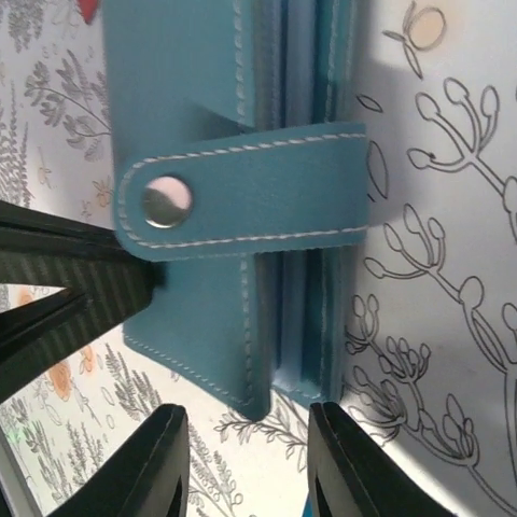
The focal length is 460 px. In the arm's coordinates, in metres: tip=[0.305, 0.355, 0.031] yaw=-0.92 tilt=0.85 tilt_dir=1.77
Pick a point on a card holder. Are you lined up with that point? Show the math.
Card holder: at (241, 191)
Where the gripper would land if it went straight down: (264, 423)
Offset right in the image ≈ 0.004 m
Offset up in the image ≈ 0.048 m
Image right, in the arm's axes = (cos(yaw), sin(yaw)) = (cos(-0.92), sin(-0.92)) = (0.606, -0.796)
Image up, in the arm's axes = (-sin(yaw), cos(yaw)) = (0.796, 0.606)
Move = offset right × image right + offset up × image up = 0.004 × (0.606, -0.796) + 0.048 × (0.796, 0.606) = (0.041, 0.026) m
Target = tip + move = (0.305, 0.355) + (0.041, 0.026) = (0.346, 0.381) m
Length of the move = √(0.041² + 0.026²) = 0.049 m
Lined up (within 0.02 m)? 0.049 ≥ 0.02, so no
